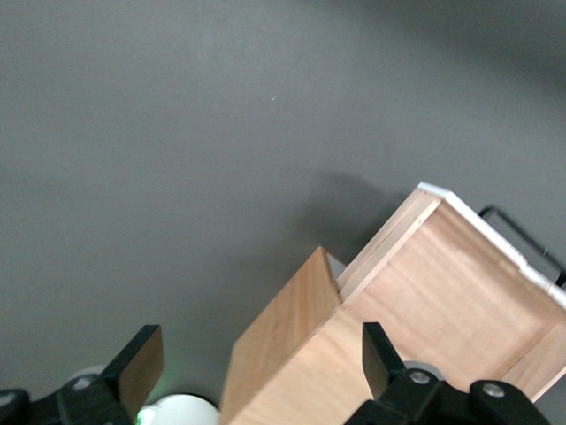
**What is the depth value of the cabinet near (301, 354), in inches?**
16.2 in

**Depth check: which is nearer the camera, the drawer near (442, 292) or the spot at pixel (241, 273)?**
the drawer near (442, 292)

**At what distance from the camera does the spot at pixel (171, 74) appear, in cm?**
52.2 cm

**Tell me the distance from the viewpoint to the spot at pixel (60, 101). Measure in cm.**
53.5 cm

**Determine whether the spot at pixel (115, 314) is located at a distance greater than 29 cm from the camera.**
yes

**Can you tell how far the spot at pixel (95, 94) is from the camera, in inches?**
20.9 in

